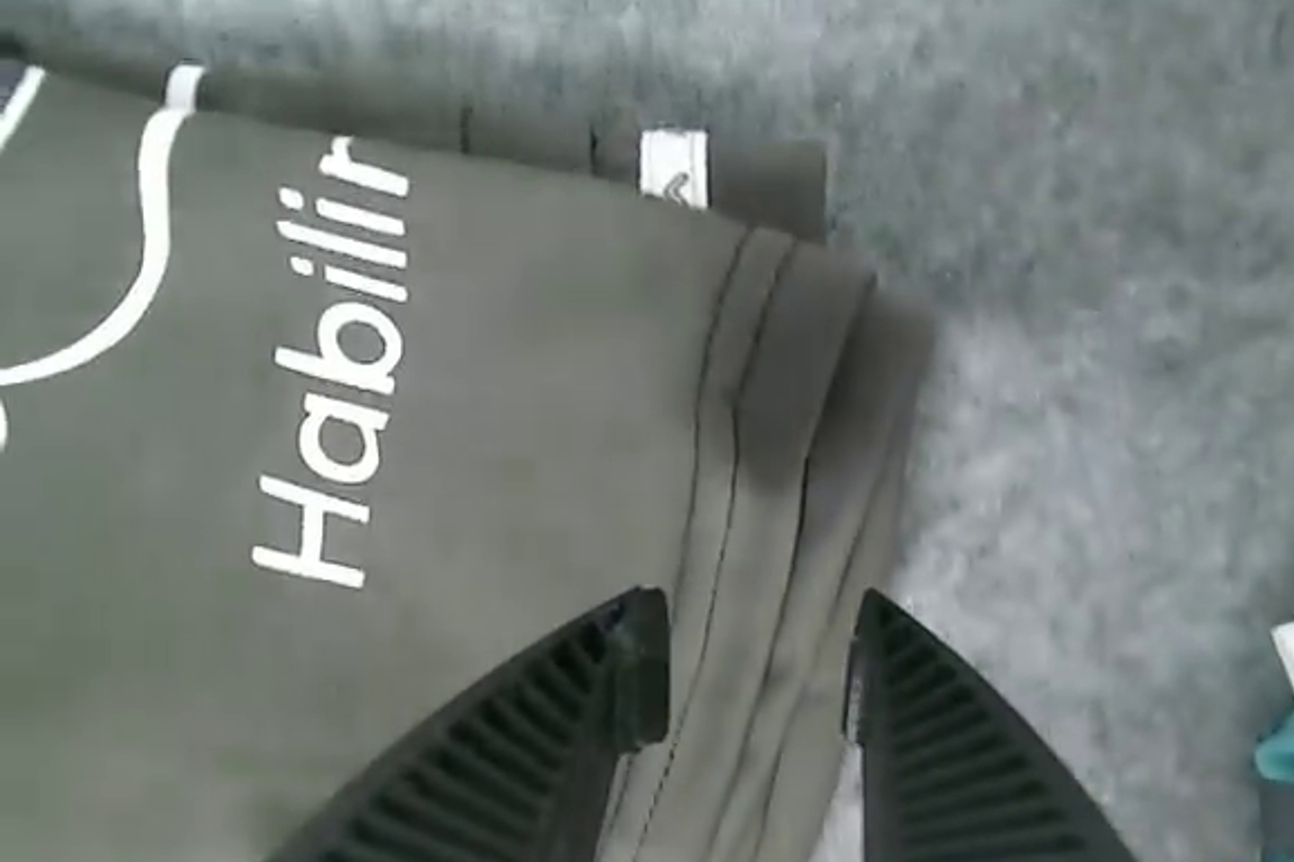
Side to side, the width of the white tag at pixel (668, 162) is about 1.2 cm.
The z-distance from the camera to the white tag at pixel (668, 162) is 16.8 cm.
